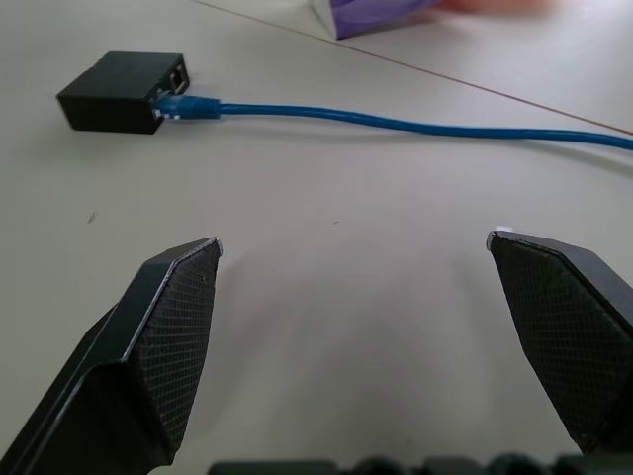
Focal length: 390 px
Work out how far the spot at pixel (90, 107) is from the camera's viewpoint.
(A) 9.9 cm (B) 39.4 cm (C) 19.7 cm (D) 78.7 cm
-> (C)
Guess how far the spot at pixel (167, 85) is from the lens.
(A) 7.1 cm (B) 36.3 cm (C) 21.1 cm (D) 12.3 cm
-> (C)
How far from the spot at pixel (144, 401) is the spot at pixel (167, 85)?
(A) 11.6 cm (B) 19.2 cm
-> (B)
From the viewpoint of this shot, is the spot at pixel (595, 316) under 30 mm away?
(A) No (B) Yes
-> (A)
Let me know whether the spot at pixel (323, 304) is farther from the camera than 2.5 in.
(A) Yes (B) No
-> (A)
